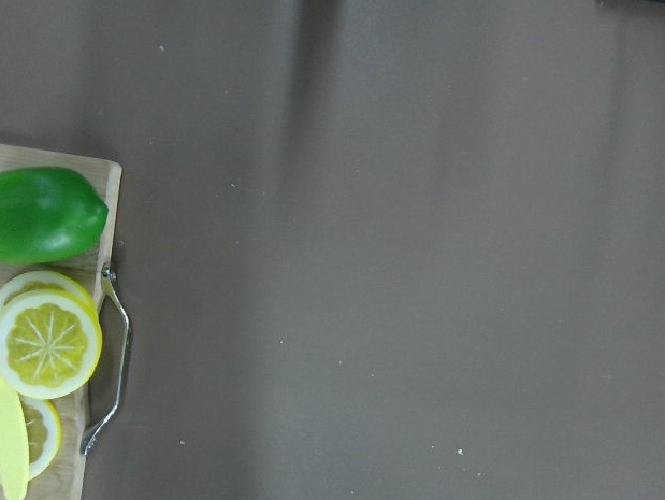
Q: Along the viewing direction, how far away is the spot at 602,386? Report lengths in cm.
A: 32.5 cm.
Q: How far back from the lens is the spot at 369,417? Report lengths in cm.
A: 31.8 cm.
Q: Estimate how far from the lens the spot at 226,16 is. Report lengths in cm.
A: 30.2 cm.
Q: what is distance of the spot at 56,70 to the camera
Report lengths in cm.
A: 29.9 cm.
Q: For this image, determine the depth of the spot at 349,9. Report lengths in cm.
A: 30.5 cm.
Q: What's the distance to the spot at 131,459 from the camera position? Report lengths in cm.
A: 31.1 cm.
